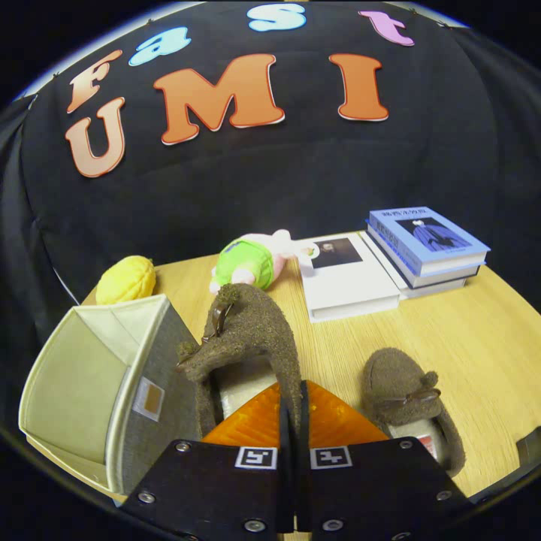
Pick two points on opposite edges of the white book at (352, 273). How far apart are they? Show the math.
Actual size ≈ 15.8 cm
Opposite edges: (302, 282), (383, 268)
Size in pixels = √((383 − 302)² + (282 − 268)²) = 82 px
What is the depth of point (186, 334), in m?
0.266
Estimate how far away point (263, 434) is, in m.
0.082
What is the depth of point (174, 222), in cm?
69.9
